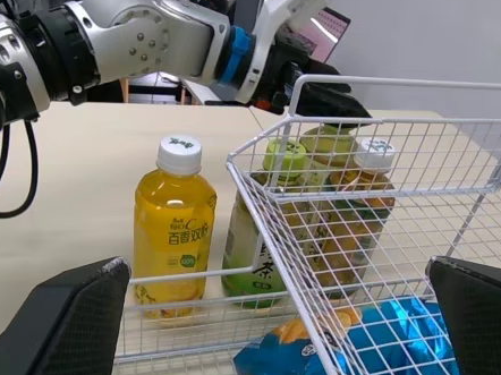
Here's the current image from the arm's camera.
Tell me how far into the scene the white cap at x=179, y=153 sits, measured from the camera.

Around 28.5 cm

is the white cap at x=179, y=153 thinner than 5 cm across
(yes/no)

Yes

how far away is the yellow bottle at x=173, y=198 from the camera in this shot

Around 30.1 cm

Tell me the distance between the white cap at x=179, y=153 and the yellow bottle at x=173, y=198.

Around 3.3 cm

